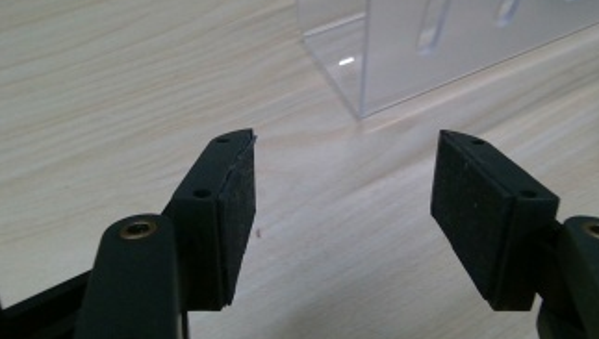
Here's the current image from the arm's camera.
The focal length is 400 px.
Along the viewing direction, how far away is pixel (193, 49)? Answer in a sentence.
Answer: In this image, the depth of pixel (193, 49) is roughly 21.2 cm.
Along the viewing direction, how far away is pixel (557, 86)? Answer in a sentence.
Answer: In this image, the depth of pixel (557, 86) is roughly 18.1 cm.
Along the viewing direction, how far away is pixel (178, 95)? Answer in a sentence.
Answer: In this image, the depth of pixel (178, 95) is roughly 19.4 cm.
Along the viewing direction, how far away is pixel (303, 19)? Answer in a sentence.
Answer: In this image, the depth of pixel (303, 19) is roughly 20.2 cm.
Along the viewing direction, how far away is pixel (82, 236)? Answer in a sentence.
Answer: In this image, the depth of pixel (82, 236) is roughly 15.7 cm.
